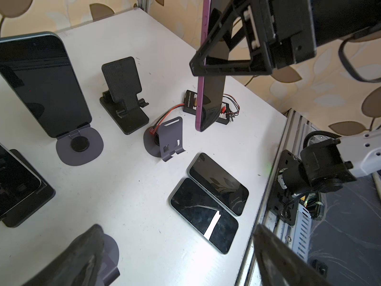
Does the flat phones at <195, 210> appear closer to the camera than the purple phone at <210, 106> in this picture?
Nope.
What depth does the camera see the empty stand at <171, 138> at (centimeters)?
The depth is 33.2 centimeters.
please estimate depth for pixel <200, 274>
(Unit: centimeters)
Approximately 28.7 centimeters.
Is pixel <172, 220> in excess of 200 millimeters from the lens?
Yep.
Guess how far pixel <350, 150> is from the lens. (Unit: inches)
Estimated at 12.2 inches.
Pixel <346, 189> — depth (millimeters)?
Roughly 518 millimeters.
